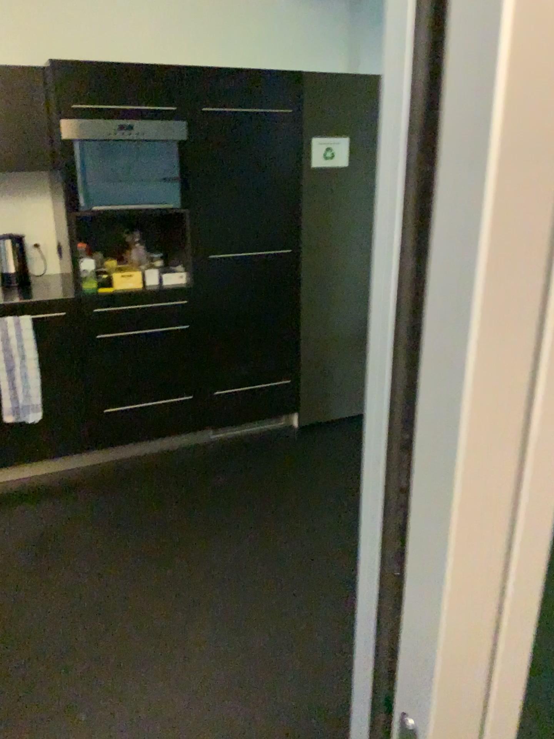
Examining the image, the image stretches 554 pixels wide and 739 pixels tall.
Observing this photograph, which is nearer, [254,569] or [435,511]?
[435,511]

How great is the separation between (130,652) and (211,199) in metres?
1.99

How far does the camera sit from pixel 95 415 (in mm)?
3061

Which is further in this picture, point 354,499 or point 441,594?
point 354,499

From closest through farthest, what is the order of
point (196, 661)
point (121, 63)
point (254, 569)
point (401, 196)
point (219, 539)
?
point (401, 196) < point (196, 661) < point (254, 569) < point (219, 539) < point (121, 63)

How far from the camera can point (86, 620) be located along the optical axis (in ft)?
6.93

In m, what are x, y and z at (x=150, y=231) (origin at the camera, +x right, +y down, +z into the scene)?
(-0.69, -0.72, 3.39)

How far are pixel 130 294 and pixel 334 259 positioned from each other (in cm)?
112

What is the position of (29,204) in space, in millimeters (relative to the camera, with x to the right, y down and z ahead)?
(-1281, -811, 3193)

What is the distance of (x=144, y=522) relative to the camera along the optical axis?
2.68 meters

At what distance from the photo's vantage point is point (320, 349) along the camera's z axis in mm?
3475

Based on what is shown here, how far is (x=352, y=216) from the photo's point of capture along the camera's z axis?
332 centimetres

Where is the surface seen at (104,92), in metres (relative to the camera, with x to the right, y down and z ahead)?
(-0.74, -1.16, 2.66)

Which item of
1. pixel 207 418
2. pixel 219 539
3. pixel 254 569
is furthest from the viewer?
pixel 207 418

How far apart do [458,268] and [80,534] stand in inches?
100

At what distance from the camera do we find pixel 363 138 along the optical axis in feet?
10.6

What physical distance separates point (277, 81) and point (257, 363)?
55.6 inches

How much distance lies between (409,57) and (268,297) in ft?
9.60

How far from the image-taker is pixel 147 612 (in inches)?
84.6

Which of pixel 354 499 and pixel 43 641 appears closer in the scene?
pixel 43 641

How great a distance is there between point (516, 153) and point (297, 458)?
300cm

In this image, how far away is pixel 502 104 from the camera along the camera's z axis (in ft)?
1.00

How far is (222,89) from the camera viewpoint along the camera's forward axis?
2834mm
